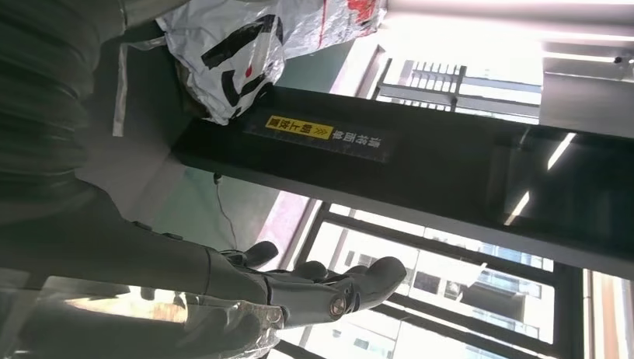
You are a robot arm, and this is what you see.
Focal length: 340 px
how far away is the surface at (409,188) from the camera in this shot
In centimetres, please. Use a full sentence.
The distance between the lens and the surface at (409,188) is 38.1 cm.
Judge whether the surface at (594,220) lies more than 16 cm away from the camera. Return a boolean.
True
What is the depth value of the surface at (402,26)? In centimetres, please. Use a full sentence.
The depth of the surface at (402,26) is 340.3 cm.
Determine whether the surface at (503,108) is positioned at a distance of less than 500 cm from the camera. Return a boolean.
True
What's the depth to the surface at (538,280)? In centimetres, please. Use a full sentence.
In this image, the depth of the surface at (538,280) is roughly 239.2 cm.
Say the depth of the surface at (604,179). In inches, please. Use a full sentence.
Along the camera's viewing axis, the surface at (604,179) is 13.6 in out.
